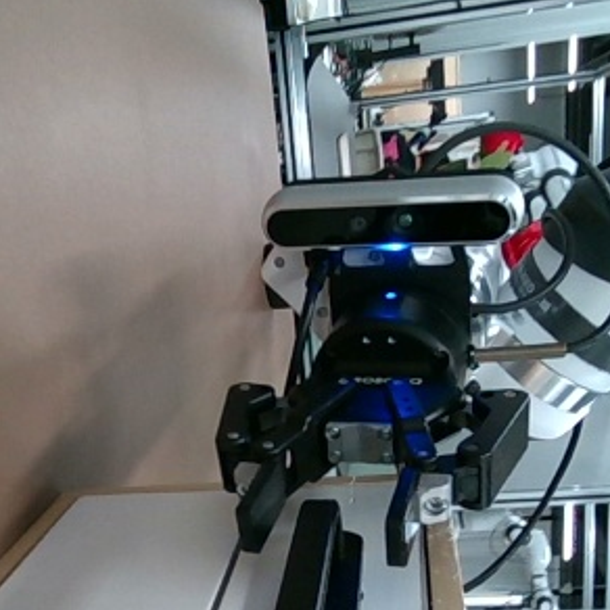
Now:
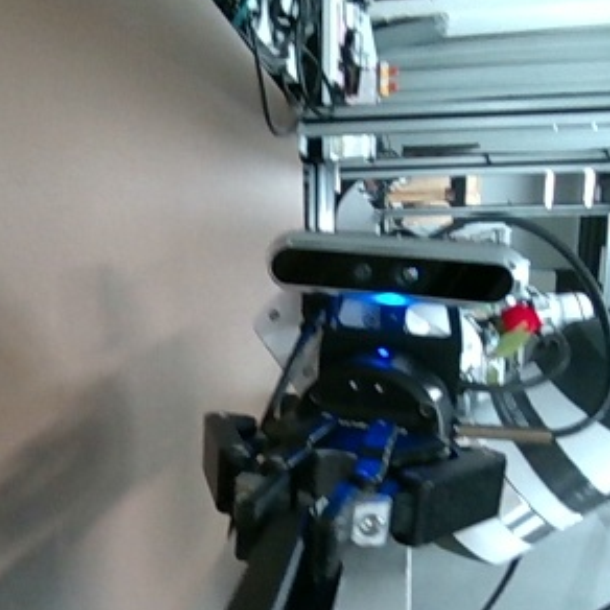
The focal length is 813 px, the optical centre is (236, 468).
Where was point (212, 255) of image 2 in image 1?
[168, 55]
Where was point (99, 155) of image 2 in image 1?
out of view
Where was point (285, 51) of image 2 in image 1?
out of view
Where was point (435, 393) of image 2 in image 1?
moved
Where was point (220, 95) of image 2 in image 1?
out of view
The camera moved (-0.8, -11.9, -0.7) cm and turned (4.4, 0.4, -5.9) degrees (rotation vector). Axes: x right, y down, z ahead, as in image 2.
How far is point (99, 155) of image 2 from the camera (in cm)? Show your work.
Same point in image 1: out of view, so can't triangulate
Depth ~ 47.0 cm
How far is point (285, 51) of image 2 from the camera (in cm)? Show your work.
Same point in image 1: out of view, so can't triangulate
Depth ~ 105.7 cm
